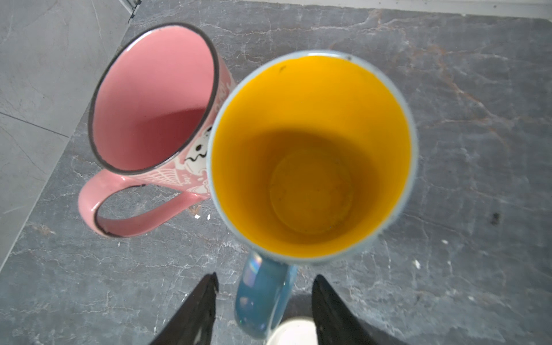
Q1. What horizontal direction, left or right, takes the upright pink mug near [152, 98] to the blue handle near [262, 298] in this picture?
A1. right

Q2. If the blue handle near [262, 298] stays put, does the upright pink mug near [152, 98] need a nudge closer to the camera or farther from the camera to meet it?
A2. closer

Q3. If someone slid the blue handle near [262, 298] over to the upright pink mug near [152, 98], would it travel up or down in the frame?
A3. up

